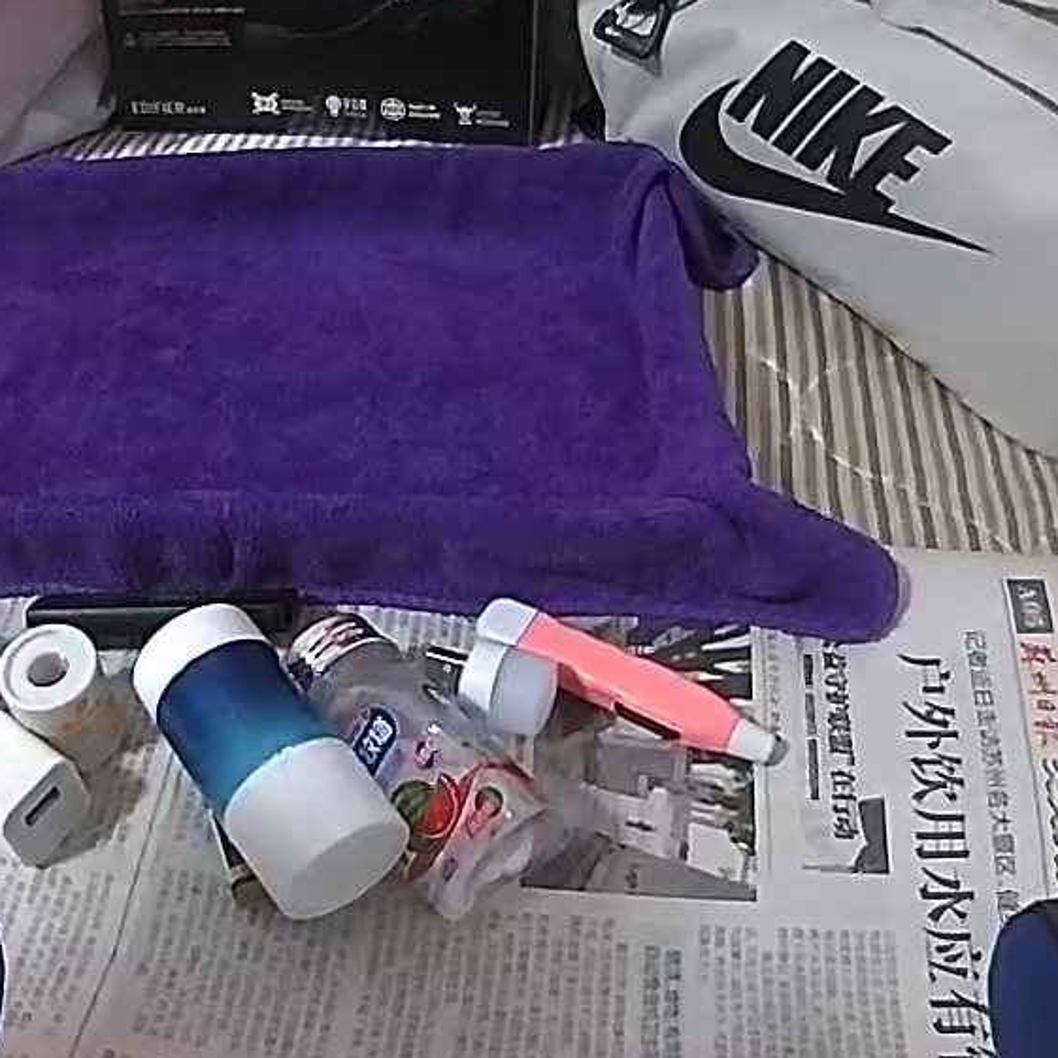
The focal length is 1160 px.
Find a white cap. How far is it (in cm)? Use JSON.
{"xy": [310, 813], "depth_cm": 25.1}
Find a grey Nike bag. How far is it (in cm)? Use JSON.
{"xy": [1002, 82], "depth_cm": 34.4}
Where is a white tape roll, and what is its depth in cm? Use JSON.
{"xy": [59, 694], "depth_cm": 28.8}
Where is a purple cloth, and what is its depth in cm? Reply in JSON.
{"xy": [427, 380], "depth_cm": 40.7}
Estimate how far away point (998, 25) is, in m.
0.34
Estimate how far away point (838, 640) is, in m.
0.33
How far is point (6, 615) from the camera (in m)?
0.34
